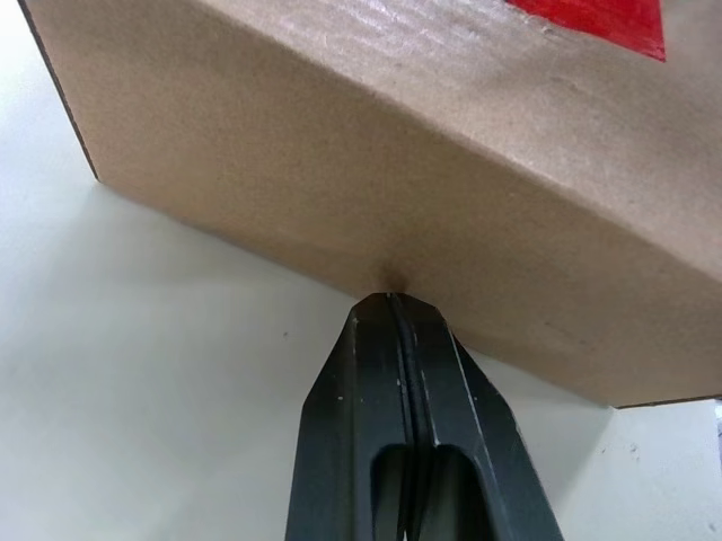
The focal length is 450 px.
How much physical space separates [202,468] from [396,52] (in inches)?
3.40

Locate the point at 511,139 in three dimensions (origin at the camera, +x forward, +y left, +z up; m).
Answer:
(0.061, -0.021, 0.018)

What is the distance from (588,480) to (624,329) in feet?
0.19

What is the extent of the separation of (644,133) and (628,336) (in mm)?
36

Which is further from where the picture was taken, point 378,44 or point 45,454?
point 45,454

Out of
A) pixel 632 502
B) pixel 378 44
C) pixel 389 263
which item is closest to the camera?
pixel 378 44

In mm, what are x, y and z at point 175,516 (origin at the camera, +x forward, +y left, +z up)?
(88, 37, -49)

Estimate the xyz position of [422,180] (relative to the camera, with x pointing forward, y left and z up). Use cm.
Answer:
(6.5, -0.9, 1.3)

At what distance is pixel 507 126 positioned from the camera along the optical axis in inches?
2.44

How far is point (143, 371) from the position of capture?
9.5 centimetres

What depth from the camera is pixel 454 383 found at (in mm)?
64

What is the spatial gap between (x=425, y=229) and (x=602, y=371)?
61 mm

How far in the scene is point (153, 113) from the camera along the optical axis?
0.07 meters

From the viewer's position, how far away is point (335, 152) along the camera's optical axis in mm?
65

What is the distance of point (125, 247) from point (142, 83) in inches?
1.87

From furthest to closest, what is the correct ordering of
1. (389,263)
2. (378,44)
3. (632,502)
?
1. (632,502)
2. (389,263)
3. (378,44)

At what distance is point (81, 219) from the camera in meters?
0.10

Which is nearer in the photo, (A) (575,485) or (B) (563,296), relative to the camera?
(B) (563,296)

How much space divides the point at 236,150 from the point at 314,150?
0.01m

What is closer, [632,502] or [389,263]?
[389,263]

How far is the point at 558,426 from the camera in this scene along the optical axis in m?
0.12

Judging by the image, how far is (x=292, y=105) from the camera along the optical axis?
61 millimetres

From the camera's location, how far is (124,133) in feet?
0.26
